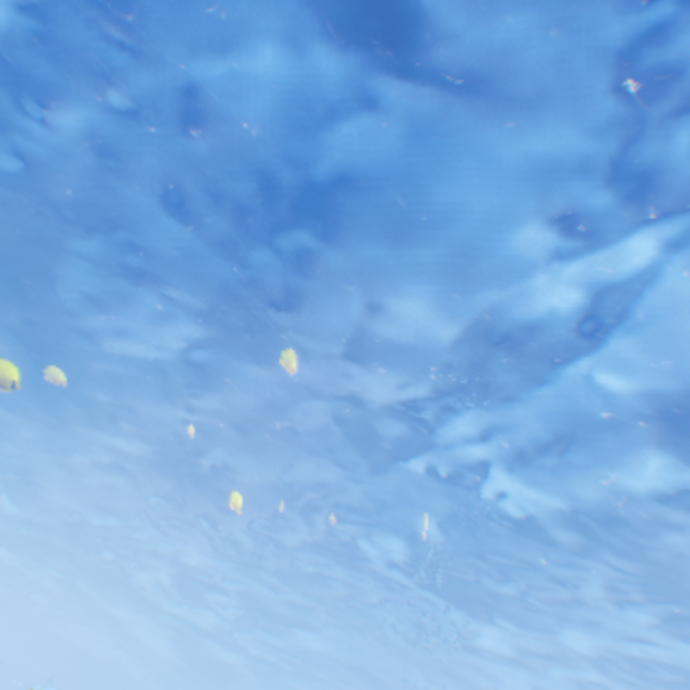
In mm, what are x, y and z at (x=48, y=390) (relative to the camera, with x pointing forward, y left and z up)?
(20926, 9515, -1455)

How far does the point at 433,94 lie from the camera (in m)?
9.71

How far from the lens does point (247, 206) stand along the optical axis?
1228 cm

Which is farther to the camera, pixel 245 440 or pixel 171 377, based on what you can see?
pixel 245 440

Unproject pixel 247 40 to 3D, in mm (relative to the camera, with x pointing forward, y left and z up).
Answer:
(9666, 1436, 4365)

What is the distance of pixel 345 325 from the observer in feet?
46.8

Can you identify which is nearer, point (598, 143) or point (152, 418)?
point (598, 143)

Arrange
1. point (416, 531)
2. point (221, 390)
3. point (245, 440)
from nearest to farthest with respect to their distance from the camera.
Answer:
point (221, 390)
point (245, 440)
point (416, 531)

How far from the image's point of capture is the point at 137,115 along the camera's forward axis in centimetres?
1123

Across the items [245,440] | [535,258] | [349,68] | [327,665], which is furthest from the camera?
[327,665]

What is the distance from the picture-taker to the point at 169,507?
26002mm

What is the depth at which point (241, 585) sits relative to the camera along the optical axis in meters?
31.2

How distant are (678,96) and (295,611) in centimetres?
2790

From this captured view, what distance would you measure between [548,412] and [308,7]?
9.26 meters

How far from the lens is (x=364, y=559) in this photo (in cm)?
2408

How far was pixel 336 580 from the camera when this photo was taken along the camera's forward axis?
2669 cm

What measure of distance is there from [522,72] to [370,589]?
69.5ft

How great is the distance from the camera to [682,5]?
8.20 metres

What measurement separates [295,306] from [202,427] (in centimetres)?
717

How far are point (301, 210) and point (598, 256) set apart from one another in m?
4.74

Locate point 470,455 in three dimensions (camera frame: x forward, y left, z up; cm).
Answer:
(1688, -276, -255)

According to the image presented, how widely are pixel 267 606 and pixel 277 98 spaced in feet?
90.4
